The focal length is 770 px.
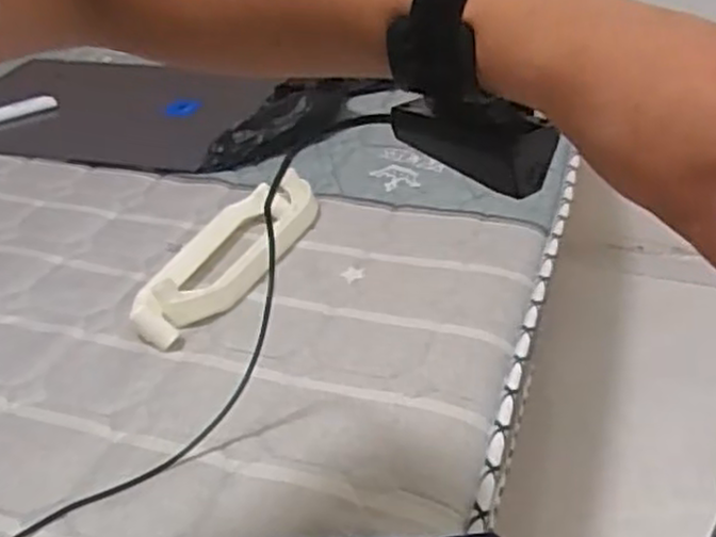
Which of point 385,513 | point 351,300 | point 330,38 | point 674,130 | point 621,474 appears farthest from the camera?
point 621,474

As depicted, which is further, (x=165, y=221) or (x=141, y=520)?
(x=165, y=221)

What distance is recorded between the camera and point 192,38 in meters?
0.335

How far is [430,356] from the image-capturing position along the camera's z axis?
30.02 inches

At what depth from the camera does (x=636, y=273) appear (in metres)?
1.482

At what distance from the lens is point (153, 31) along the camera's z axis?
1.116 feet

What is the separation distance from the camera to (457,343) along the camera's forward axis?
778 millimetres

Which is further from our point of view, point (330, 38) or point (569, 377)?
point (569, 377)

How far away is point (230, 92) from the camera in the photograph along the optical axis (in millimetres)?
1204

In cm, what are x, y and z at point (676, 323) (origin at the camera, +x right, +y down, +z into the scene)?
(56.1, 9.7, 135.0)

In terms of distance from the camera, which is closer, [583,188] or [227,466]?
[227,466]

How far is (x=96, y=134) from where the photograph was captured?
123.6 centimetres

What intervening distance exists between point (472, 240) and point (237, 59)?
609mm

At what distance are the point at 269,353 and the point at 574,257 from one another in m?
0.936

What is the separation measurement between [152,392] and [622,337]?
2.976 ft

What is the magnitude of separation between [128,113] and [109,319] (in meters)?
0.516

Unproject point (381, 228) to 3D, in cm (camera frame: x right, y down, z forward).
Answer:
(3.0, -5.0, 95.4)

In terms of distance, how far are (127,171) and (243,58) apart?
32.13 inches

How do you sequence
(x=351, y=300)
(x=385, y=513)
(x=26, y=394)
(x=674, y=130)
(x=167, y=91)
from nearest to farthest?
1. (x=674, y=130)
2. (x=385, y=513)
3. (x=26, y=394)
4. (x=351, y=300)
5. (x=167, y=91)

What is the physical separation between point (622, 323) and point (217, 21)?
1.218 meters

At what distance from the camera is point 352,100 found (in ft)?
4.012

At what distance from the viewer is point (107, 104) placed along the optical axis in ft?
4.097

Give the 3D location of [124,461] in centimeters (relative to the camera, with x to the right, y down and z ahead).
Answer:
(-20.6, 17.0, 67.3)
